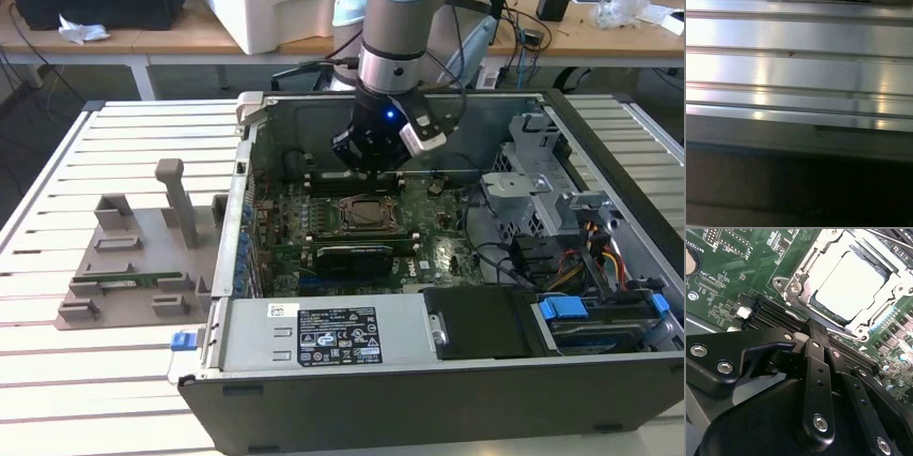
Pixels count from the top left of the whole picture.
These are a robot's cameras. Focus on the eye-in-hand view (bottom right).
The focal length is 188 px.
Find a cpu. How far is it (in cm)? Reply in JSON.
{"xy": [852, 283], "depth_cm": 14.4}
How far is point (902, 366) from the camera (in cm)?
20.5
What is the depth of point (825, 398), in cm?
7.8
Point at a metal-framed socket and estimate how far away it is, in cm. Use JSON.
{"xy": [791, 284], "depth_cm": 14.5}
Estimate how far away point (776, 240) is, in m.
0.133
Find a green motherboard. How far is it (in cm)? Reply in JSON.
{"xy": [730, 281], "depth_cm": 14.7}
